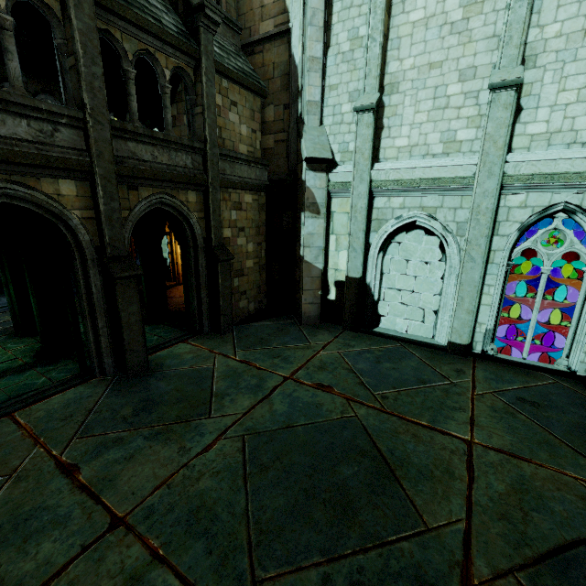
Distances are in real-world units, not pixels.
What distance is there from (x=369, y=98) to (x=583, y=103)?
16.5 ft

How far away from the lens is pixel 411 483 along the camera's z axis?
181 inches

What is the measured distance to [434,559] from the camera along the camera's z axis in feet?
11.7

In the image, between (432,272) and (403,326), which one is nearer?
(432,272)

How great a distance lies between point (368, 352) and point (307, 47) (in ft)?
32.0

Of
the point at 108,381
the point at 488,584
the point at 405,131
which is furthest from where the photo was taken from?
the point at 405,131

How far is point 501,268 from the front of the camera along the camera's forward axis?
26.5 feet

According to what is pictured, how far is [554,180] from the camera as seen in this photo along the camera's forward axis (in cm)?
700

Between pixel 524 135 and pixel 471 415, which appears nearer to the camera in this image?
pixel 471 415

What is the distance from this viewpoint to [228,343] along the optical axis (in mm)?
9367

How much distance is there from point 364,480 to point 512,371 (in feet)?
19.6

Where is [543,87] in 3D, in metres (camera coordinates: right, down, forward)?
(6.03, -4.95, 7.05)

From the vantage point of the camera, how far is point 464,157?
314 inches

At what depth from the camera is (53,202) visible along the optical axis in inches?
234

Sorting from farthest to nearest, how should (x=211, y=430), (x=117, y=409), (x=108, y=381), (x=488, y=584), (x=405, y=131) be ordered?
(x=405, y=131)
(x=108, y=381)
(x=117, y=409)
(x=211, y=430)
(x=488, y=584)

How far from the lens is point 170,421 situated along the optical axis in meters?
5.85

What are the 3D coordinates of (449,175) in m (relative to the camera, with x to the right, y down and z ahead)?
(4.31, -3.25, 8.09)

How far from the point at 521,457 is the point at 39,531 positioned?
24.3 ft

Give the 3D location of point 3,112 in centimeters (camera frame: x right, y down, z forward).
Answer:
(-505, -315, 511)

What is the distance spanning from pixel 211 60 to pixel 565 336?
12.4 metres

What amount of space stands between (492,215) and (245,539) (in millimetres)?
8713

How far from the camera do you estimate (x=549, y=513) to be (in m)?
4.17

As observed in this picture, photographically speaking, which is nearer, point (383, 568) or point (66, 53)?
point (383, 568)
